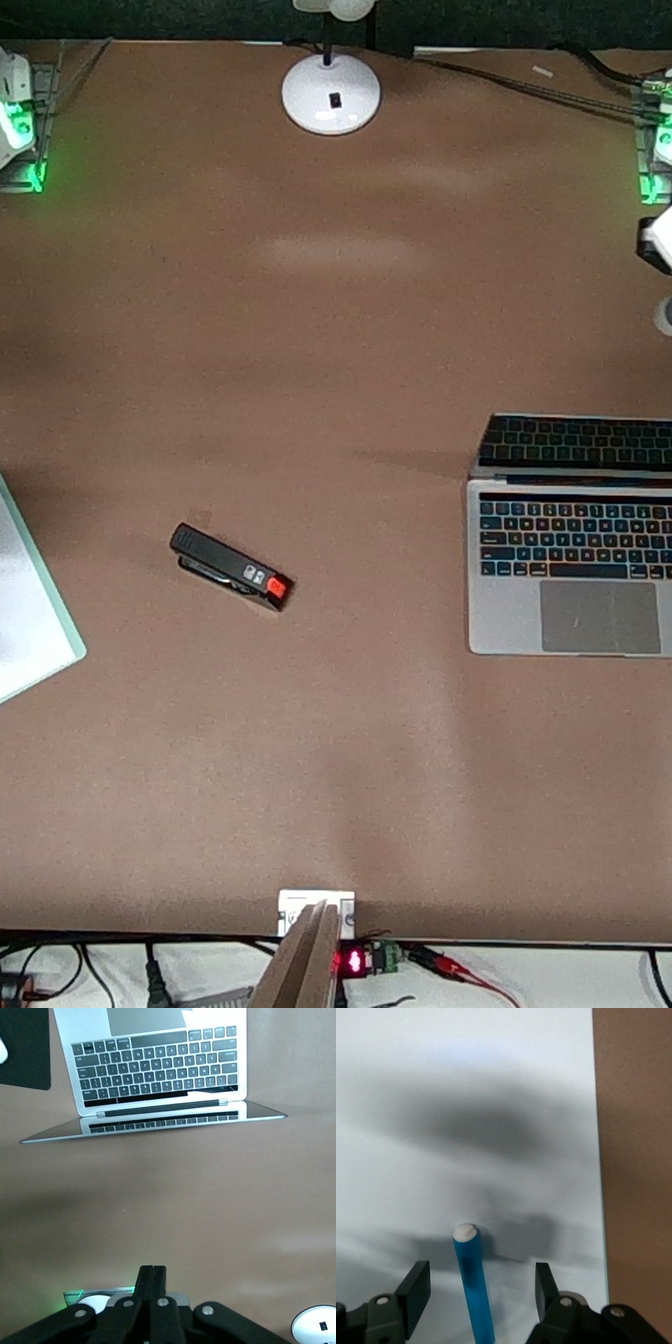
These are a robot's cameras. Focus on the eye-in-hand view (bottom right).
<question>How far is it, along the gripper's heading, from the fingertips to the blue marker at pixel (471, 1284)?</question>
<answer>13 millimeters forward.</answer>
